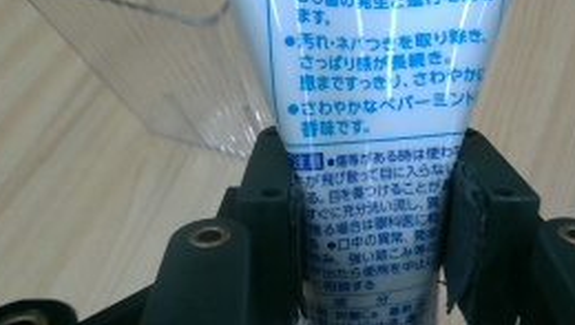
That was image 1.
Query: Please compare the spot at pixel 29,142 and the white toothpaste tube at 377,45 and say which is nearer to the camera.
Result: The white toothpaste tube at 377,45
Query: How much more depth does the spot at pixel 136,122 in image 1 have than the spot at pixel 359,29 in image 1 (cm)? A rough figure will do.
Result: About 21 centimeters
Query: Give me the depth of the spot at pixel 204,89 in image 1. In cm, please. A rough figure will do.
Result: About 21 centimeters
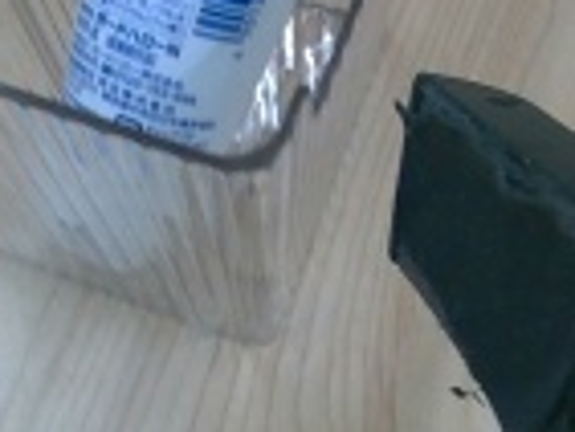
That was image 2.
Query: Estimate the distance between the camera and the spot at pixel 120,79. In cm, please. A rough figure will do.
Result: About 18 centimeters
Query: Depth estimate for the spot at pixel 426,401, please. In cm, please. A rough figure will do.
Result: About 21 centimeters
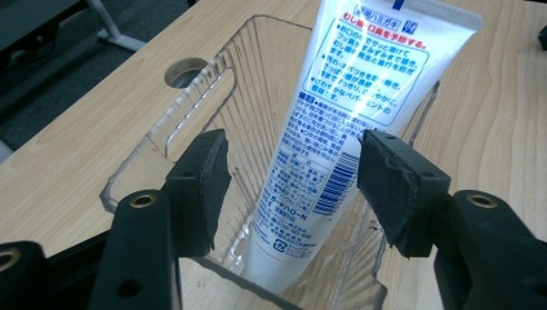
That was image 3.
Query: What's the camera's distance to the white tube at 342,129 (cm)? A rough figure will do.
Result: About 12 centimeters
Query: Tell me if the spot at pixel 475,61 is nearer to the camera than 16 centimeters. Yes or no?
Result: No
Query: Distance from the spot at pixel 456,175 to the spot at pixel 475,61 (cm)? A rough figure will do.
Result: About 14 centimeters
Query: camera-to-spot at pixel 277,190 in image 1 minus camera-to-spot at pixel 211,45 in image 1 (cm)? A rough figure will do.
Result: About -9 centimeters
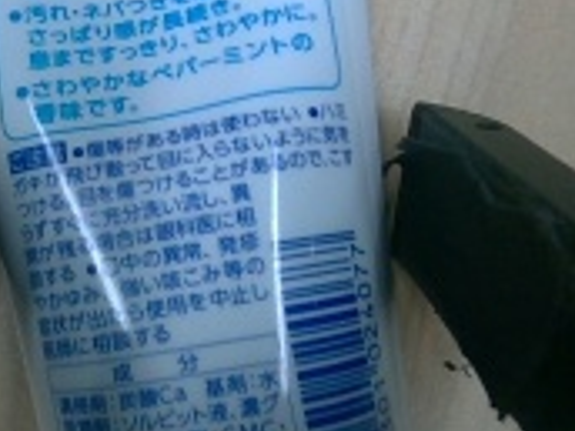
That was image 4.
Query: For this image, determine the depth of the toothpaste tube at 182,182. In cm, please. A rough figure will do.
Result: About 8 centimeters
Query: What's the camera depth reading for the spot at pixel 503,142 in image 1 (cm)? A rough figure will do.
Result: About 24 centimeters
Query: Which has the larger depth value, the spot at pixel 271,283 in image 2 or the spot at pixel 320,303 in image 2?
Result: The spot at pixel 320,303 in image 2
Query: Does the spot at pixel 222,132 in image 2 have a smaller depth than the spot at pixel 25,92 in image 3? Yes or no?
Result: Yes
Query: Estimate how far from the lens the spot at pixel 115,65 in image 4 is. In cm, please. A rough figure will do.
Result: About 8 centimeters
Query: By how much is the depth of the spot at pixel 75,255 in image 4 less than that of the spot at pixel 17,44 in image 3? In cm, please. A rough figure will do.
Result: 136 centimeters
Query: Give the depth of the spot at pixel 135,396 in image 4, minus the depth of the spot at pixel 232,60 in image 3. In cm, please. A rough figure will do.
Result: -5 centimeters
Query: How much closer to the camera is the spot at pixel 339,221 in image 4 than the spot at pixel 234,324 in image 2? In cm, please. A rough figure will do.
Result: 11 centimeters
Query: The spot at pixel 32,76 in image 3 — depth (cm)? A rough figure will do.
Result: About 138 centimeters
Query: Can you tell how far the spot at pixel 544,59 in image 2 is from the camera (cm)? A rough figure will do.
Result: About 25 centimeters
